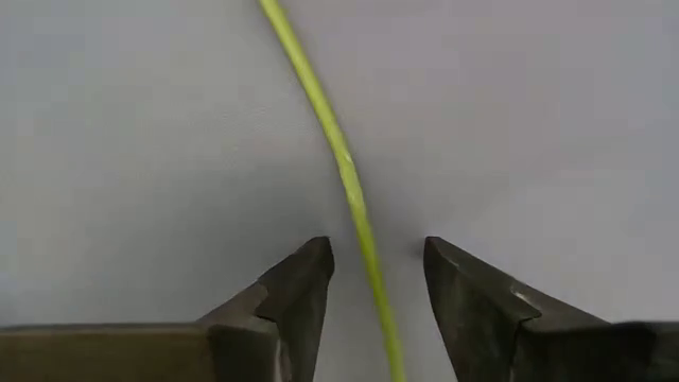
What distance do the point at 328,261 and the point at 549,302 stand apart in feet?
0.20

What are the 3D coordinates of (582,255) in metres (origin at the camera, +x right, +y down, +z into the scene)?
(0.084, 0.021, 0.120)

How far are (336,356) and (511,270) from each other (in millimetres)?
68

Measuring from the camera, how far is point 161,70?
0.10 metres

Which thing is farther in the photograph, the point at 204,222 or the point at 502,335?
the point at 204,222

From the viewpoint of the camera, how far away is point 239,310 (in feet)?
0.20

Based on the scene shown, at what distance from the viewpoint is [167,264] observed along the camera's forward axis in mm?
110

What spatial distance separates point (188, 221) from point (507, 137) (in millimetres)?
107

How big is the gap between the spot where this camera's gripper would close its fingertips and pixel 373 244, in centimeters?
0.5

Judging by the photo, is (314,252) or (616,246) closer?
(314,252)

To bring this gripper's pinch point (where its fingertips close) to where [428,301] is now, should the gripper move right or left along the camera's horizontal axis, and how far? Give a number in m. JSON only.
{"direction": "right", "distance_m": 0.019}

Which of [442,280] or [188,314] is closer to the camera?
[442,280]

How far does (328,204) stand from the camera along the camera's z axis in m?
0.11

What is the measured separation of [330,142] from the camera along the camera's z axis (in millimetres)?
108

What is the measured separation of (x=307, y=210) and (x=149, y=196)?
0.05 m

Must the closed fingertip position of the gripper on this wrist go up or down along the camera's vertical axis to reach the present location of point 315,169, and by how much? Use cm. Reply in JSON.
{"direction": "up", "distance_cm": 2.7}

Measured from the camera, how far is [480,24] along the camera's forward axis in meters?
0.11

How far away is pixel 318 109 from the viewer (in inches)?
4.14

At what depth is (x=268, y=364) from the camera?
5.3 centimetres

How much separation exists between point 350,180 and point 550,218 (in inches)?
2.73

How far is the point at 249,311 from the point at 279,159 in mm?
55

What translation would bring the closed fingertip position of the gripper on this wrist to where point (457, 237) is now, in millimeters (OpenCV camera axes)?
(28, -5, 5)

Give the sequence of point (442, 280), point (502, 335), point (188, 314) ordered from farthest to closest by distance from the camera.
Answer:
1. point (188, 314)
2. point (442, 280)
3. point (502, 335)

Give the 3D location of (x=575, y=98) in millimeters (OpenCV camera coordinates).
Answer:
(77, -32, 112)

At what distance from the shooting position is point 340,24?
0.334 feet

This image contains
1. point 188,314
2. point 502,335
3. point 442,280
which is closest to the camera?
point 502,335

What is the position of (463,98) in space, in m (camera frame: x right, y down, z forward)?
(0.038, -0.030, 0.108)
